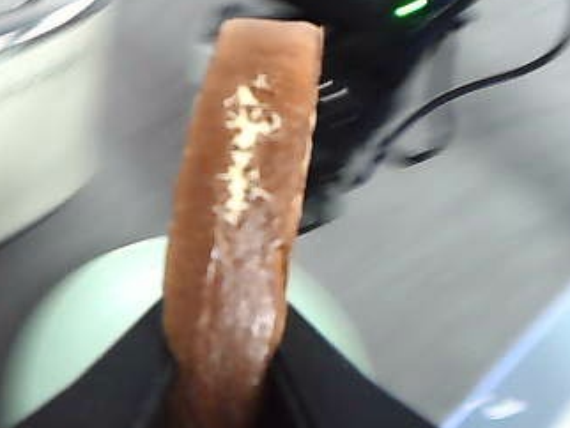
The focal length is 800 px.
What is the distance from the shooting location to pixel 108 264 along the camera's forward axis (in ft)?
1.715

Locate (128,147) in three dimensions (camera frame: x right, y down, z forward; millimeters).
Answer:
(-121, -51, 611)

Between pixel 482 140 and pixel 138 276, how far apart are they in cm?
34.6

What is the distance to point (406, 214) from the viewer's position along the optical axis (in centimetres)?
63.6

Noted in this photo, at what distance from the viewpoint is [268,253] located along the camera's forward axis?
0.098 metres

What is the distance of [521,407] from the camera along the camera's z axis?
0.554 meters

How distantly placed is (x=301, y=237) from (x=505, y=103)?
0.899 ft

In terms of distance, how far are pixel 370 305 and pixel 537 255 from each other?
0.154 metres

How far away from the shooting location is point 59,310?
0.496 m

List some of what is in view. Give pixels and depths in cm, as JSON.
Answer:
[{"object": "plate", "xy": [68, 340], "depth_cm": 48.0}, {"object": "bread", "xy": [243, 200], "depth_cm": 9.7}]

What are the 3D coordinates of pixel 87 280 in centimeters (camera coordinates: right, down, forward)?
(-12.6, 4.3, 51.2)

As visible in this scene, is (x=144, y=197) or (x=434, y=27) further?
(x=144, y=197)

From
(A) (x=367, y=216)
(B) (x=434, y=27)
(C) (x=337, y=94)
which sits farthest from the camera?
(A) (x=367, y=216)

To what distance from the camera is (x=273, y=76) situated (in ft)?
0.337

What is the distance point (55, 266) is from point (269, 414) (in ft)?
1.472

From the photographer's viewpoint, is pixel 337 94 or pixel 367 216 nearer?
pixel 337 94

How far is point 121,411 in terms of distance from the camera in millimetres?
90

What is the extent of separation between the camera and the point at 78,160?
527 millimetres
